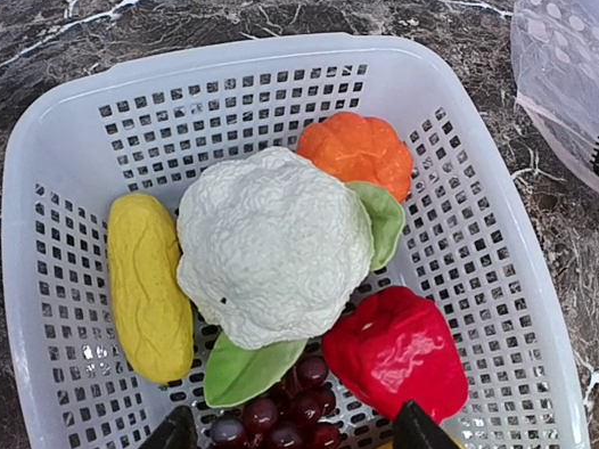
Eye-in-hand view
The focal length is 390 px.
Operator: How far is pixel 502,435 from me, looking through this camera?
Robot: 211 mm
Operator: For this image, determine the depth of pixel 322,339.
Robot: 231 mm
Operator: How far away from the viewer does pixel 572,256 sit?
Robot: 322 mm
